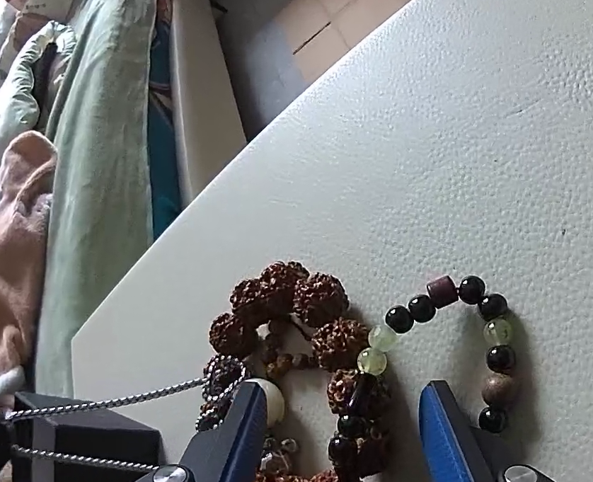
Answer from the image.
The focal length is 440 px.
Prompt: Please tell me the depth of the spot at pixel (49, 403) as seen from the camera. [cm] Tell me briefly.
Response: Looks like 21.5cm.

Prompt: Please tell me the depth of the spot at pixel (466, 471) as seen from the camera. [cm] Tell me briefly.
Response: Looks like 7.1cm.

Prompt: Please tell me the depth of the spot at pixel (208, 70) as seen from the camera. [cm] Tell me briefly.
Response: Looks like 90.8cm.

Prompt: Please tell me the depth of the spot at pixel (265, 313) as seen from the camera. [cm] Tell me briefly.
Response: Looks like 15.8cm.

Prompt: Please tell me the depth of the spot at pixel (209, 49) as seen from the camera. [cm] Tell me briefly.
Response: Looks like 99.5cm.

Prompt: Please tell me the depth of the spot at pixel (178, 236) as seen from the camera. [cm] Tell me briefly.
Response: Looks like 23.8cm.

